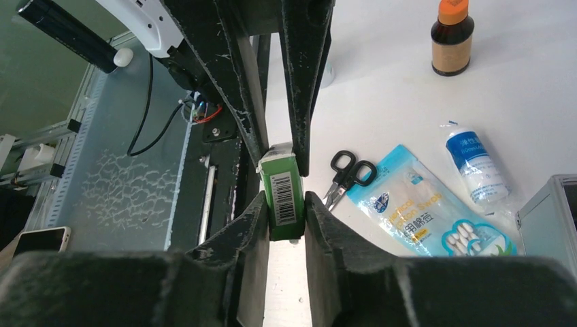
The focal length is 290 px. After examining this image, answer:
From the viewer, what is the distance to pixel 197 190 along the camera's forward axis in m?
0.485

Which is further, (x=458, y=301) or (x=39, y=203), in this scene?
(x=39, y=203)

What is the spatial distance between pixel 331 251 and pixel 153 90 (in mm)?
696

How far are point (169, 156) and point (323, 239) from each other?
521mm

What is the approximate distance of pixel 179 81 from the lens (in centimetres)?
45.4

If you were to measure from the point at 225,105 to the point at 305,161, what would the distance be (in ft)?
1.380

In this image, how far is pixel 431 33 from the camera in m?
0.345

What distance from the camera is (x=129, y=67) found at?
75.0cm

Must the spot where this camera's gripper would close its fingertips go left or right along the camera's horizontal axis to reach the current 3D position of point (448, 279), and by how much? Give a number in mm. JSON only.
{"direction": "right", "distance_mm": 20}

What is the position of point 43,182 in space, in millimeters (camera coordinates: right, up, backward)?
(-607, -47, -709)

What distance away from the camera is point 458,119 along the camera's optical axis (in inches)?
14.01

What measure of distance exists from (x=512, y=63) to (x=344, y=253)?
1.334ft

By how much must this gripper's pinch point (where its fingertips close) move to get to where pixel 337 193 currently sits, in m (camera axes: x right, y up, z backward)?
(0.063, -0.022, -0.233)

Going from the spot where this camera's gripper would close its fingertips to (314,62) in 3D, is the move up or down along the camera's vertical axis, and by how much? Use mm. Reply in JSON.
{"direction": "up", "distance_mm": 55}

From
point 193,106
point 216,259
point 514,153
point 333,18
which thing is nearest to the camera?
point 216,259

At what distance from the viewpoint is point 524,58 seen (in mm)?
349

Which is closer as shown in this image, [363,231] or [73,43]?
[363,231]

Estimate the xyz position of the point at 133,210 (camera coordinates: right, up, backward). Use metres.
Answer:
(-0.289, -0.085, -0.534)

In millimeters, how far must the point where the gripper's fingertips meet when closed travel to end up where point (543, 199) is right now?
202

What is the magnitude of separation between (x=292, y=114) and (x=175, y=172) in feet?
1.481

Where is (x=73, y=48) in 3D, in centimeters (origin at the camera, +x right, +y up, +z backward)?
(-52.6, 27.7, -69.8)

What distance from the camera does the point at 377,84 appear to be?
42.3 cm

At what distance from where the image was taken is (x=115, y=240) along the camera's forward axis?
0.523 metres

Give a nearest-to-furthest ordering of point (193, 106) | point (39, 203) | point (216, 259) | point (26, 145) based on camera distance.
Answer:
point (216, 259), point (193, 106), point (39, 203), point (26, 145)

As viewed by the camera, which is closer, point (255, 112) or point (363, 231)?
point (255, 112)

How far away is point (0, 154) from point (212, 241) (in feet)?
3.436

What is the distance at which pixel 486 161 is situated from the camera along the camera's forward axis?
0.298 metres
